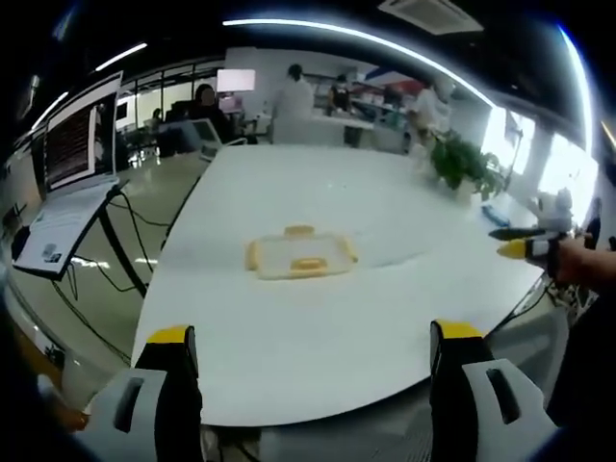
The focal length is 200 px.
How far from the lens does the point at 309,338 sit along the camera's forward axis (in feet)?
0.838

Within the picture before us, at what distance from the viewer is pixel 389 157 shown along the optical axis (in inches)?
46.25

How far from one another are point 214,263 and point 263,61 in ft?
17.106

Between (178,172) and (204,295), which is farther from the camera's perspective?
(178,172)

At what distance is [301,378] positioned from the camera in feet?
0.677

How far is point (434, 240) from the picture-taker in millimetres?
480

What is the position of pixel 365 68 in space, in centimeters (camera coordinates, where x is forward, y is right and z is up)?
(393.0, 133.9, 421.6)

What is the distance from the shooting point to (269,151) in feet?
3.177

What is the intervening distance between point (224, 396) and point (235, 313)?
5.08 inches

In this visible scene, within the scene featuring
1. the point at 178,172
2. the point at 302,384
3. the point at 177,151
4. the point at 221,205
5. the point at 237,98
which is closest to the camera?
the point at 302,384

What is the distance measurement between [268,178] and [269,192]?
115 millimetres

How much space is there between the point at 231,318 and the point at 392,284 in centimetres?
28.1

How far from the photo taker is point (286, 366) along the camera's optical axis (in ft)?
0.717

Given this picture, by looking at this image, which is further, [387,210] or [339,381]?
[387,210]

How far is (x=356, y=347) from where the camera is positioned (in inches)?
9.74

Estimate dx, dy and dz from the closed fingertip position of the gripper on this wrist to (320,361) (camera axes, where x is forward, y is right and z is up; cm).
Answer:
(10.5, 1.1, -12.0)

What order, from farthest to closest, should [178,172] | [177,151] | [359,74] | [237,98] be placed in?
1. [359,74]
2. [177,151]
3. [178,172]
4. [237,98]

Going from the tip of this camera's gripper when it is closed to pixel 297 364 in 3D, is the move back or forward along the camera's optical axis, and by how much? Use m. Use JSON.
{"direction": "forward", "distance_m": 0.098}

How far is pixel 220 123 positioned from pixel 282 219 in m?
1.928

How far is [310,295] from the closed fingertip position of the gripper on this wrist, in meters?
0.199

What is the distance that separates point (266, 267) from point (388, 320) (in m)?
0.226

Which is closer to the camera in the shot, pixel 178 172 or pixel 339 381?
pixel 339 381

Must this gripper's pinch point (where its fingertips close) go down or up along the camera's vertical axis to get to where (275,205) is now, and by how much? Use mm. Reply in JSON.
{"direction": "up", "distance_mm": 119}

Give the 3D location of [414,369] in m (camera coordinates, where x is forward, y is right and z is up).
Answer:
(0.216, 0.144, -0.197)

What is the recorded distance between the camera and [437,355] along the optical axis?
67mm

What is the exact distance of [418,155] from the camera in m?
0.996

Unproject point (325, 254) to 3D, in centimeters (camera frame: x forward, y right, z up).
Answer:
(39.7, 2.4, -4.5)
